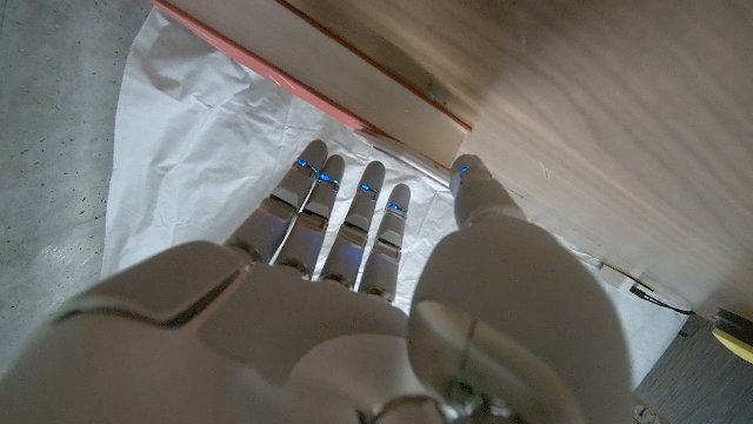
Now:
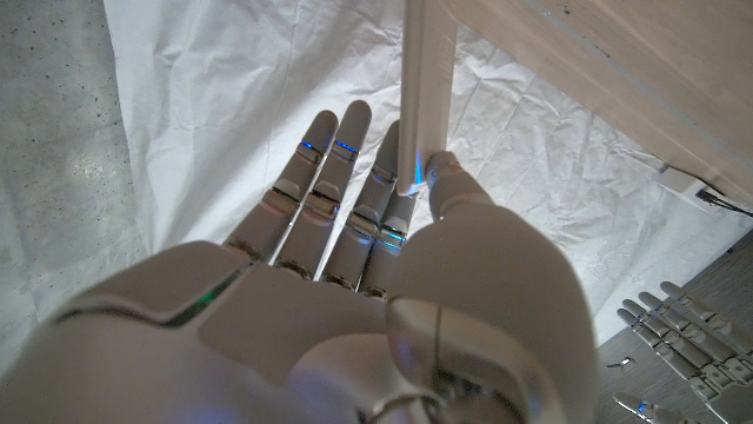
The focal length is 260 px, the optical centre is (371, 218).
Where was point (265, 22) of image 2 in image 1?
[255, 144]
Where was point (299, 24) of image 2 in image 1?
[284, 146]
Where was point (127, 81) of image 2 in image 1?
[119, 187]
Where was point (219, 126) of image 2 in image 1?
[200, 223]
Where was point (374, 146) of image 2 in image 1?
hidden
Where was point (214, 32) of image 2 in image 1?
[209, 149]
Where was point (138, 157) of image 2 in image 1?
[112, 251]
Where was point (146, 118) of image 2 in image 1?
[130, 217]
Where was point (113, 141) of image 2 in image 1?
[89, 235]
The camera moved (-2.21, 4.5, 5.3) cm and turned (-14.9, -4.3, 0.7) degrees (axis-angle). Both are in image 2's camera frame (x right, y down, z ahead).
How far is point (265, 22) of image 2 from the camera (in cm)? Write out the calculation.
Match in image 1: (255, 144)
Lens distortion: small, but non-square pixels can throw off triangulation
Depth ≈ 51.7 cm
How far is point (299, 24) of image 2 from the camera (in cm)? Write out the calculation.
Match in image 1: (284, 146)
Lens distortion: small, but non-square pixels can throw off triangulation
Depth ≈ 52.0 cm
